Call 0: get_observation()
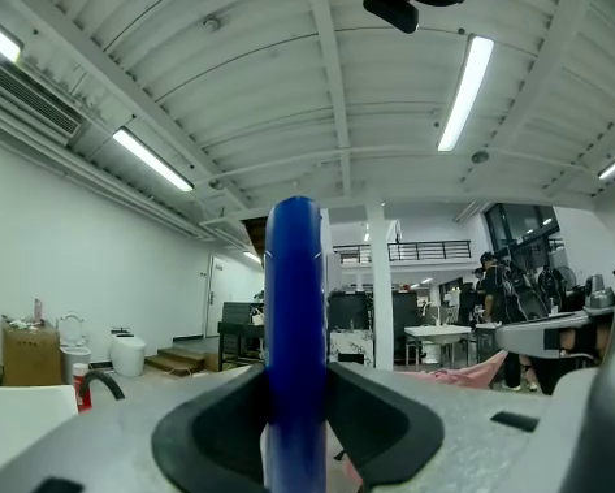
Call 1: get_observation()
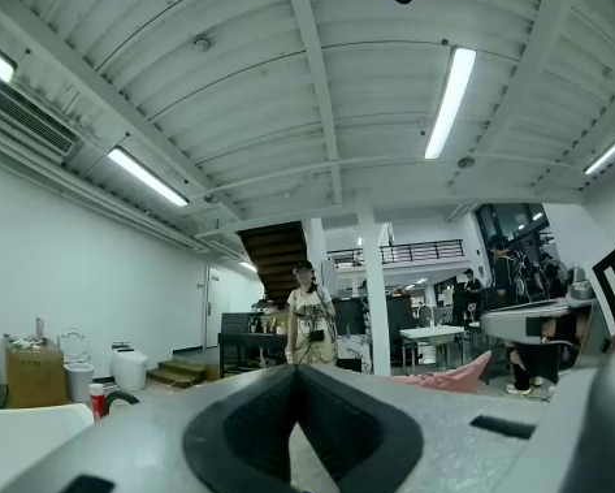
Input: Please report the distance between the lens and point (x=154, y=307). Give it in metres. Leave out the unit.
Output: 2.83
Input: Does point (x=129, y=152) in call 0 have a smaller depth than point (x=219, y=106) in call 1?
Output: No
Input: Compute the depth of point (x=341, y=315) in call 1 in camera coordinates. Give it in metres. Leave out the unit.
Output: 2.73
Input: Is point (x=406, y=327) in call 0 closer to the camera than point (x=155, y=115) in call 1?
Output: No
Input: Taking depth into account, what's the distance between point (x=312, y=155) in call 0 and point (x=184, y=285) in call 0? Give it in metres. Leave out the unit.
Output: 3.51
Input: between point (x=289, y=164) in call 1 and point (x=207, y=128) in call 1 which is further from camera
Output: point (x=289, y=164) in call 1
